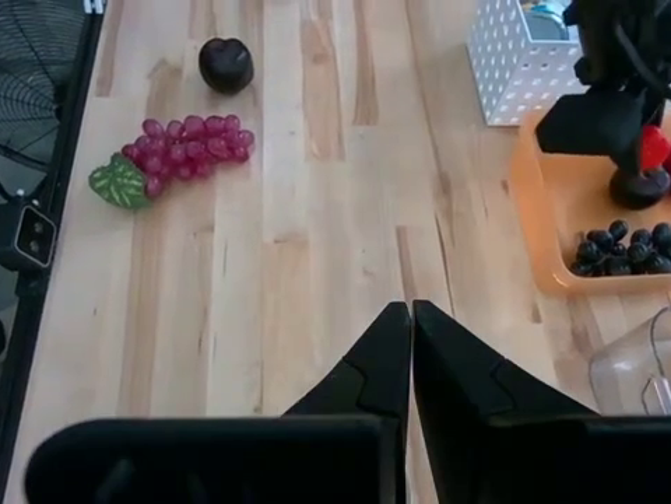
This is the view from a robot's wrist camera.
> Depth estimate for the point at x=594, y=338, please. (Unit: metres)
Roughly 0.418 m
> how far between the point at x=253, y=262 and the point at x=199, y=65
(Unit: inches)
Roughly 8.9 in
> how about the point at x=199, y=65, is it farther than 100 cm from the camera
No
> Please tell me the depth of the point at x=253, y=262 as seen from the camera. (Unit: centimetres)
Roughly 44.0 cm
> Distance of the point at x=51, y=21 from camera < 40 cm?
No
